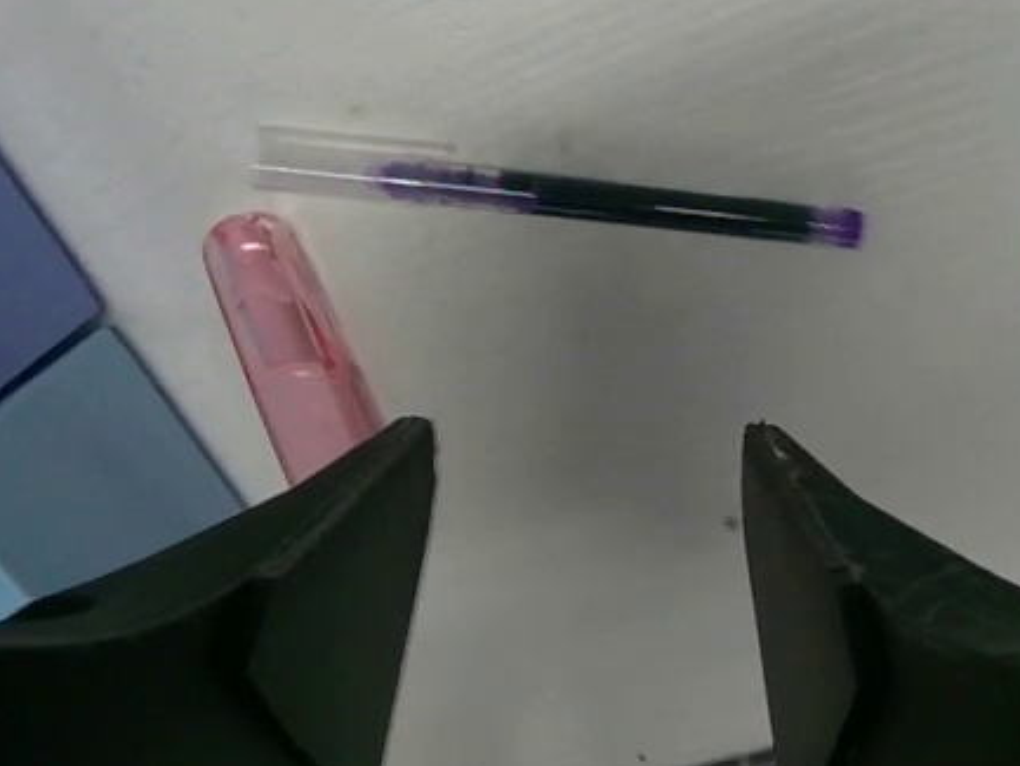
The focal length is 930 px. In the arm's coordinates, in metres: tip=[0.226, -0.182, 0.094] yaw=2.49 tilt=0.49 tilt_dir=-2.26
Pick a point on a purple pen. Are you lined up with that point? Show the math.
Purple pen: pixel (297, 161)
Spot straight below the gripper: (594, 271)
Gap right in the image ≈ -0.070 m
Gap up in the image ≈ 0.027 m
Image right, in the arm's axes = (cos(yaw), sin(yaw)) = (cos(2.49), sin(2.49)) = (-0.795, 0.606)
Image up, in the arm's axes = (-sin(yaw), cos(yaw)) = (-0.606, -0.795)
Move = gap right * image right + gap up * image up = -0.070 * (-0.795, 0.606) + 0.027 * (-0.606, -0.795) = (0.039, -0.064) m
Goal = tip + move = (0.226, -0.182) + (0.039, -0.064) = (0.265, -0.246) m
Length of the move = sqrt(0.039^2 + (-0.064)^2) = 0.075 m
Lined up (within 0.02 m)? 0.075 >= 0.02, so no
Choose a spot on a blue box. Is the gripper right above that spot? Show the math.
Blue box: pixel (78, 474)
Spot straight below the gripper: (594, 271)
Gap right in the image ≈ -0.115 m
Gap up in the image ≈ -0.034 m
Image right, in the arm's axes = (cos(yaw), sin(yaw)) = (cos(2.49), sin(2.49)) = (-0.795, 0.606)
Image up, in the arm's axes = (-sin(yaw), cos(yaw)) = (-0.606, -0.795)
Move = gap right * image right + gap up * image up = -0.115 * (-0.795, 0.606) + (-0.034) * (-0.606, -0.795) = (0.112, -0.043) m
Goal = tip + move = (0.226, -0.182) + (0.112, -0.043) = (0.338, -0.225) m
Length of the move = sqrt(0.112^2 + (-0.043)^2) = 0.120 m
Lined up (within 0.02 m)? 0.120 >= 0.02, so no
